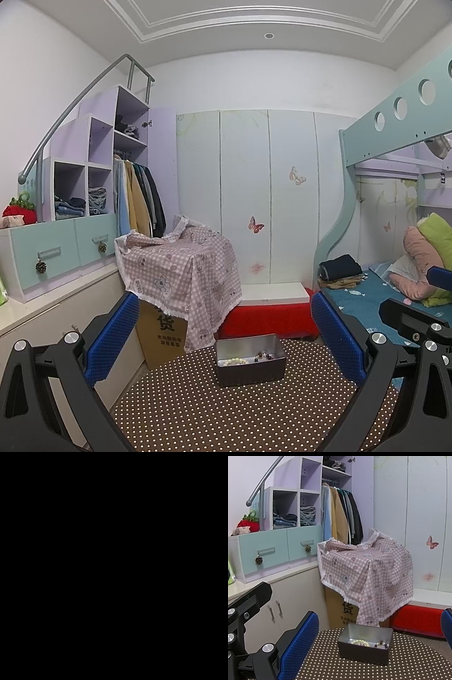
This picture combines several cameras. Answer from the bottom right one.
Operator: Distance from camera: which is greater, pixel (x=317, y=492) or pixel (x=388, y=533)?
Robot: pixel (x=388, y=533)
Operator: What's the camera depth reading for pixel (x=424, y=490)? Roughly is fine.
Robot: approximately 4 feet
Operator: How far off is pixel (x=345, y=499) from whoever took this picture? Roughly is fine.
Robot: approximately 5 feet
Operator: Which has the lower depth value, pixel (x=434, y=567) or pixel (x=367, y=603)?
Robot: pixel (x=367, y=603)
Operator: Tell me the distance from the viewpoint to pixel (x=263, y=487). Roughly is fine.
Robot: approximately 3 feet
